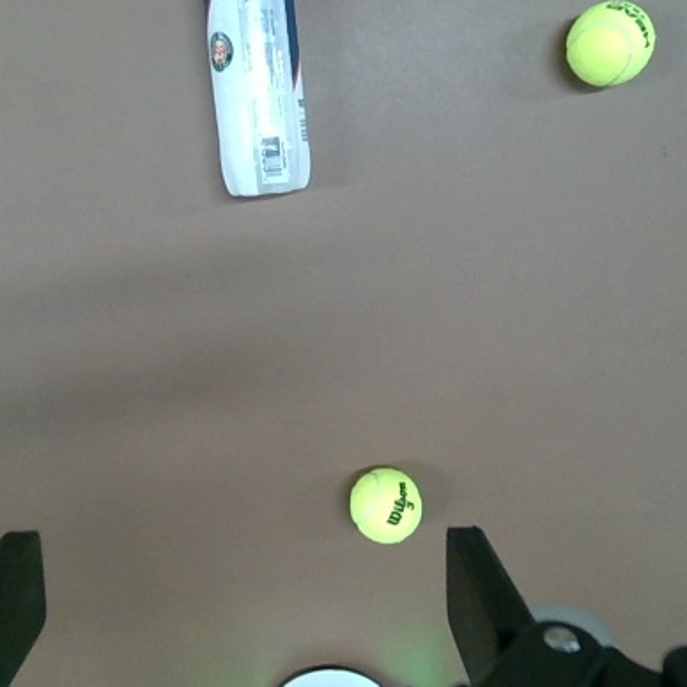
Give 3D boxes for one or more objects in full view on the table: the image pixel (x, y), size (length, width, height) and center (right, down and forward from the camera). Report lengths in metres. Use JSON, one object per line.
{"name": "yellow tennis ball", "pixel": [611, 41], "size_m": [0.064, 0.058, 0.060], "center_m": [0.215, -0.247, 0.568]}
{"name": "yellow tennis ball", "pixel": [386, 505], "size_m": [0.063, 0.061, 0.061], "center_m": [0.039, 0.148, 0.676]}

